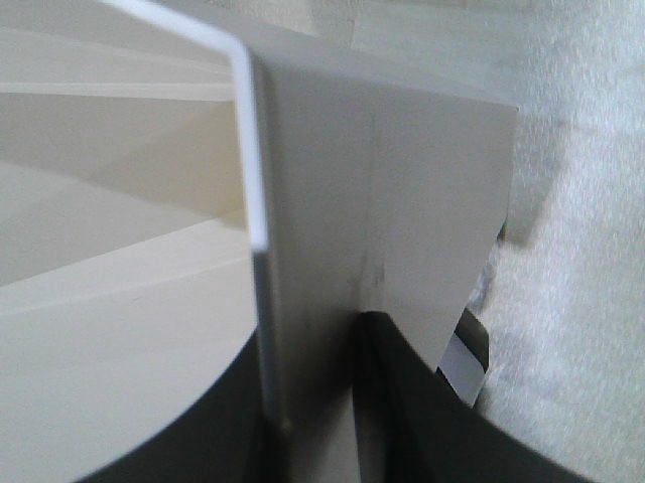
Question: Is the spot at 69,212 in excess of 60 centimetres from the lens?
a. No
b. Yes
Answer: a. No

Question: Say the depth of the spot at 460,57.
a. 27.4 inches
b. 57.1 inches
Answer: a. 27.4 inches

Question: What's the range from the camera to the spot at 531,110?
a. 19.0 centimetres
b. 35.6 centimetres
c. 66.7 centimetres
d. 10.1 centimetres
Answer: c. 66.7 centimetres

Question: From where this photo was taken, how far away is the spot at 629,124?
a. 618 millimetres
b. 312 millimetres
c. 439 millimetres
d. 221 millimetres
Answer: a. 618 millimetres

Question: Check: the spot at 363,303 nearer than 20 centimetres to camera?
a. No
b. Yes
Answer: b. Yes

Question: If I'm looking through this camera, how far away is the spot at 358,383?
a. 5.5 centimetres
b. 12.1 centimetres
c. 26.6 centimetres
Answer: b. 12.1 centimetres

